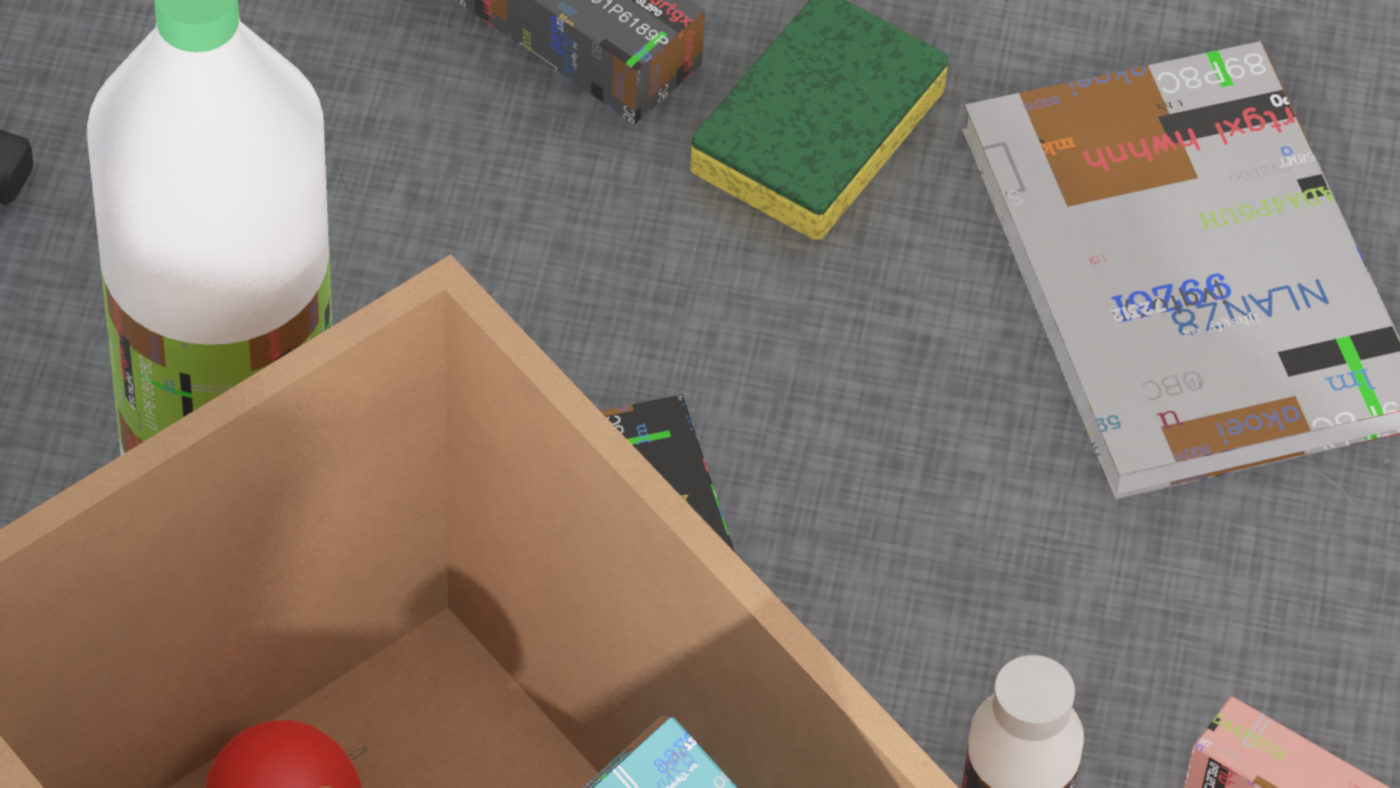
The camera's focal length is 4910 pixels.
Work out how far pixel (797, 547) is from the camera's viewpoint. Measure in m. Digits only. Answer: 2.01
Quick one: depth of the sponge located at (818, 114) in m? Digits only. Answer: 2.11
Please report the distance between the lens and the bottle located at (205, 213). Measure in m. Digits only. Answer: 1.80
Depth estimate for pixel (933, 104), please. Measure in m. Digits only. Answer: 2.15
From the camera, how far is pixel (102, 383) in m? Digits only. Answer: 2.05
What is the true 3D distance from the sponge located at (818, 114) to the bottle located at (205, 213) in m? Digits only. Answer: 0.39
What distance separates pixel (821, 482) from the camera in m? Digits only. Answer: 2.03
